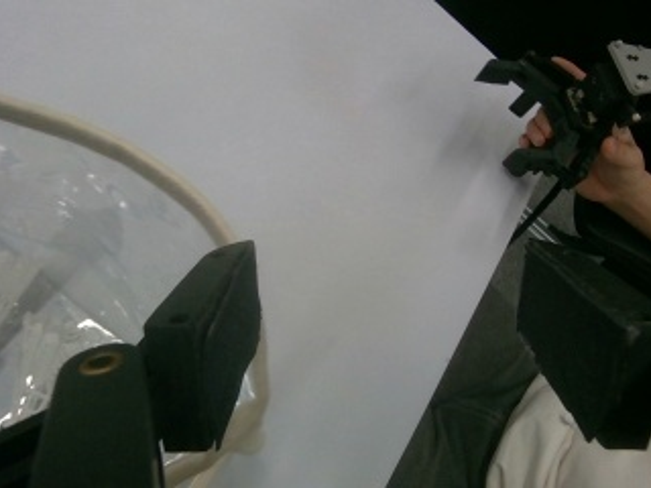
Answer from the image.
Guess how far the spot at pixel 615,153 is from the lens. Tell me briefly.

15.9 inches or so.

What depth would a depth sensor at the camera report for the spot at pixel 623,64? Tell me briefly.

I'd estimate 14.4 inches.

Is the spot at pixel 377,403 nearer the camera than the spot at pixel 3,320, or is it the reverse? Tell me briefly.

The spot at pixel 3,320 is nearer.

